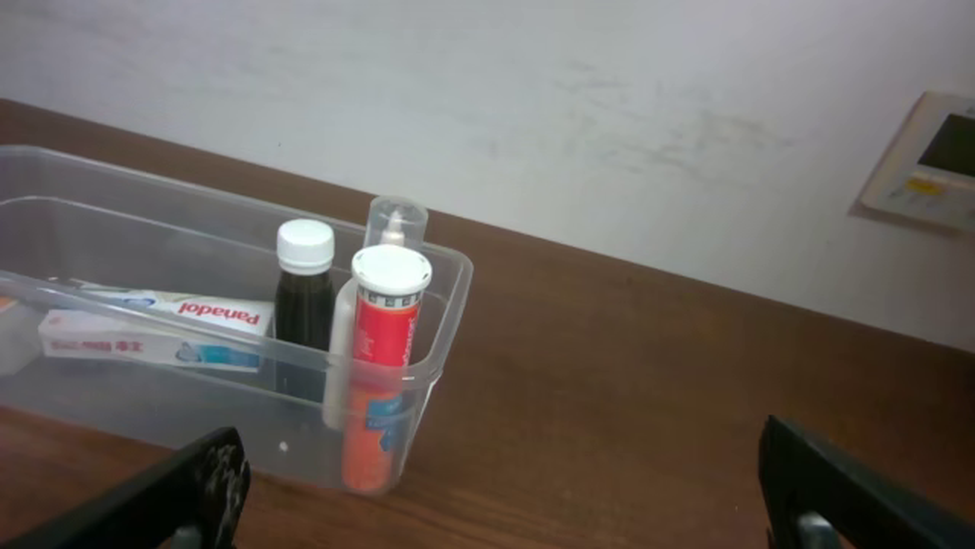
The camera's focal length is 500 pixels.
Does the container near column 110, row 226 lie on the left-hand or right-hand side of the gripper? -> The answer is left.
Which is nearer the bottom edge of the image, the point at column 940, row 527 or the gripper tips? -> The point at column 940, row 527 is nearer the bottom of the image than the gripper tips.
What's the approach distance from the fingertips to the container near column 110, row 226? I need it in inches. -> 9.9in in the pointing direction.
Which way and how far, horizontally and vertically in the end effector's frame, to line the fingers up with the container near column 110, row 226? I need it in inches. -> Move the gripper 10.3in left and 1.6in down.
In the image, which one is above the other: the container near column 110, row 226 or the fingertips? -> The container near column 110, row 226 appears above the fingertips in the image.
